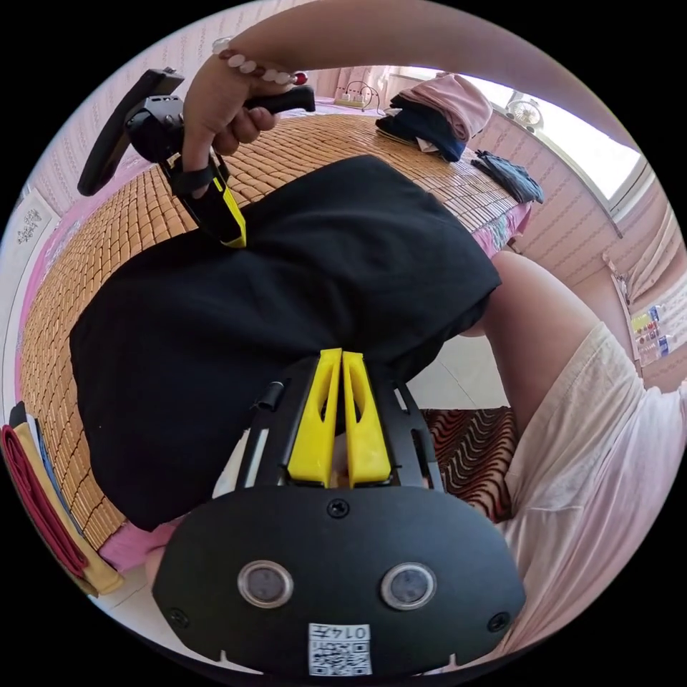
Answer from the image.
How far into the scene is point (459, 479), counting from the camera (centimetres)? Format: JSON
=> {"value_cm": 19.8}
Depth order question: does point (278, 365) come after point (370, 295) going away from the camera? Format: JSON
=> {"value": false}
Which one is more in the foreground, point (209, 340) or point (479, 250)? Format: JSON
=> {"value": "point (209, 340)"}
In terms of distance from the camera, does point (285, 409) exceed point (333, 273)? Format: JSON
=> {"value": false}
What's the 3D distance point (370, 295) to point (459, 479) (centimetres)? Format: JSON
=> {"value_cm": 24.4}
